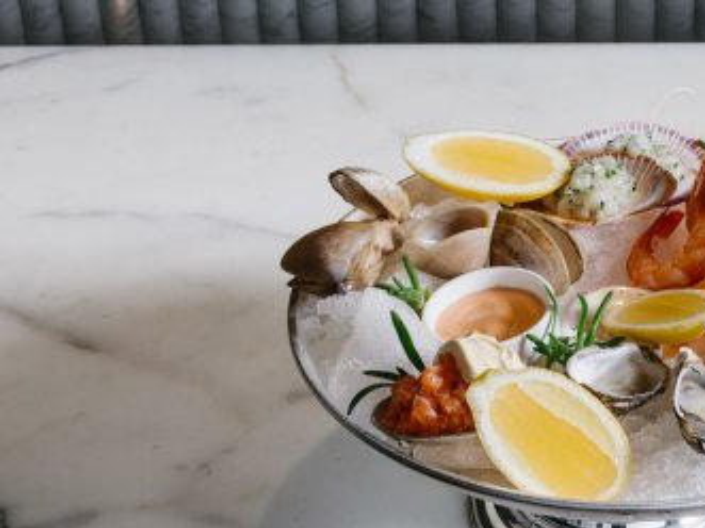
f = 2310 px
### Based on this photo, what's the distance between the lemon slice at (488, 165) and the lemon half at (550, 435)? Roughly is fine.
22 cm

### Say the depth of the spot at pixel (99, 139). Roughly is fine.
141 cm

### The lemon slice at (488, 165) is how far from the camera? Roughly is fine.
112 cm

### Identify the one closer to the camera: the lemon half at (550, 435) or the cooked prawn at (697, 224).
The lemon half

